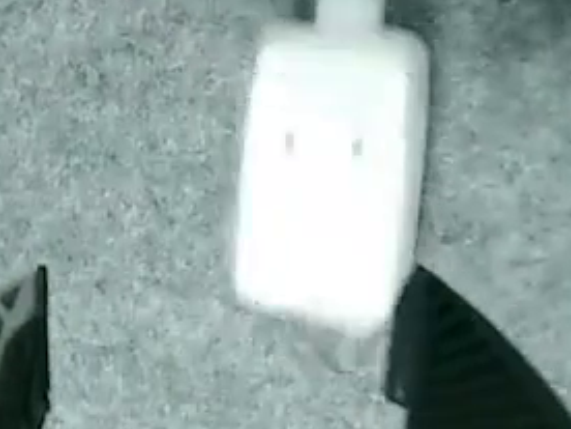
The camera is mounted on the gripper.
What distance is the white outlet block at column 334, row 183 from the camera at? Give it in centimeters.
Estimated at 17.4 cm.

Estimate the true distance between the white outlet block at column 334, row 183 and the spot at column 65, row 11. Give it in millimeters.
They're about 81 mm apart.

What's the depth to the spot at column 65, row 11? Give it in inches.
Depth: 8.3 in.

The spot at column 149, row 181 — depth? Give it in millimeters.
219 mm from the camera.

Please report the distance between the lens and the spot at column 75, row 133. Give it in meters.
Roughly 0.220 m.

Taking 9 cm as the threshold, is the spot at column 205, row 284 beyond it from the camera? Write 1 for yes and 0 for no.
1

